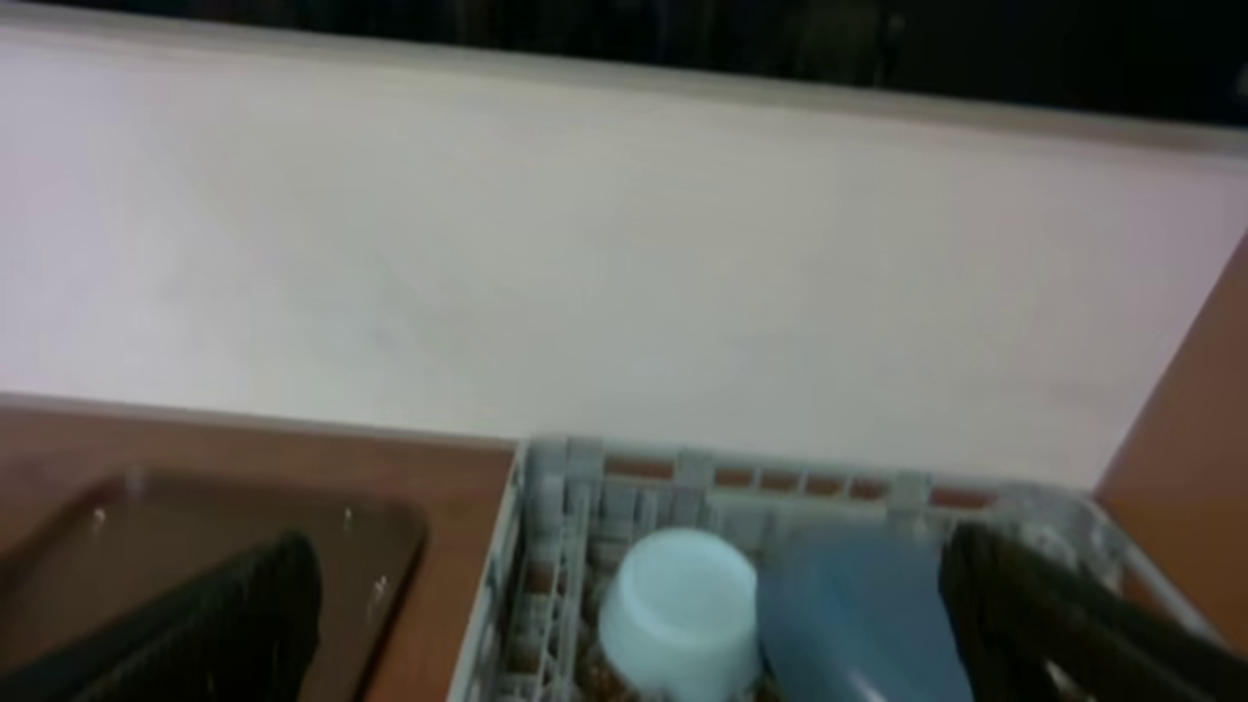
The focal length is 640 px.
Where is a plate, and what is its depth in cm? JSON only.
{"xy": [857, 624], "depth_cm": 37.2}
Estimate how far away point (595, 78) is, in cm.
51.4
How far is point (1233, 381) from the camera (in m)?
0.555
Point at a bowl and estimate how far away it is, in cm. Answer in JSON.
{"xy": [679, 615], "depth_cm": 39.7}
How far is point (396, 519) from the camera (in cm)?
56.1
